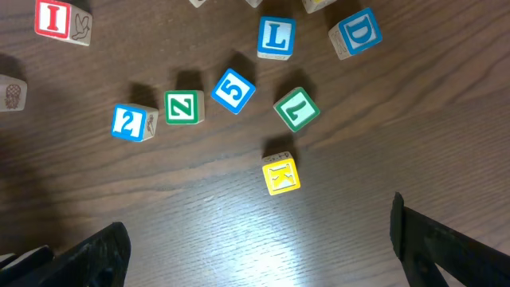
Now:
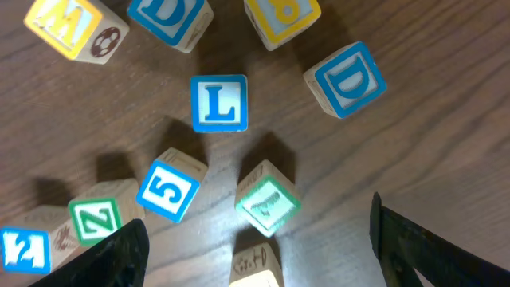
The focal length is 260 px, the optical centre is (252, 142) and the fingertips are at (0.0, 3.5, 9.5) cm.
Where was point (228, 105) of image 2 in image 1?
[281, 38]
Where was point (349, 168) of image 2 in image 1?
[352, 102]
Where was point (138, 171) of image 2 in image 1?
[206, 86]
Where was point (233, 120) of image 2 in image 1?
[283, 48]
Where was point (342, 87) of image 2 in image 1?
[354, 35]
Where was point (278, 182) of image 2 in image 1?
[306, 95]
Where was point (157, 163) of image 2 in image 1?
[230, 70]
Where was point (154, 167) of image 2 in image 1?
[227, 73]
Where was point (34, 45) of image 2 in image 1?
out of view
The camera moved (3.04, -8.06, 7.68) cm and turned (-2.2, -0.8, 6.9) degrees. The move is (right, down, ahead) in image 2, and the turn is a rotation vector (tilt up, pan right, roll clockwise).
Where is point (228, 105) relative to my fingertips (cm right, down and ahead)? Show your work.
Same point in image 1: (281, 38)
Lens distortion: small
Without the rotation = (281, 38) rotated by (2.2, 0.8, -6.9) degrees = (272, 23)
Shift in y = 23 - 105 = -82 px
Pixels from centre = 23 - 142 = -119 px
Depth = (focal length · move down - pixels from centre · move ahead) / shift = (260 · (-8.06) - (-119) · 7.68) / (-82) = (-2095.6 - (-913.92)) / (-82) = -1181.68 / (-82) = 14.4 cm
Right of the camera = (x - centre x) · depth / focal length = (228 - 252) · 14.4 / 260 = -1.3 cm
Down from the camera = (y - centre y) · depth / focal length = (105 - 142) · 14.4 / 260 = -2.0 cm
From the fingertips = (right, down, depth) - fingertips = (-1.3, -2.0, 14.4) - (0.0, 3.5, 9.5) = (-1.3, -5.5, 4.9) cm
If I closed now, would that point be between the fingertips? no
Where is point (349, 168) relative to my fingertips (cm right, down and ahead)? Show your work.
Same point in image 1: (352, 102)
Lens distortion: small
Without the rotation = (352, 102) rotated by (2.2, 0.8, -6.9) degrees = (351, 79)
Shift in y = 79 - 168 = -89 px
Pixels from centre = 79 - 142 = -63 px
Depth = (focal length · move down - pixels from centre · move ahead) / shift = (260 · (-8.06) - (-63) · 7.68) / (-89) = (-2095.6 - (-483.84)) / (-89) = -1611.76 / (-89) = 18.1 cm
Right of the camera = (x - centre x) · depth / focal length = (349 - 252) · 18.1 / 260 = 6.8 cm
Down from the camera = (y - centre y) · depth / focal length = (168 - 142) · 18.1 / 260 = 1.8 cm
From the fingertips = (right, down, depth) - fingertips = (6.8, 1.8, 18.1) - (0.0, 3.5, 9.5) = (6.8, -1.7, 8.6) cm
If I closed now, would that point be between the fingertips? no
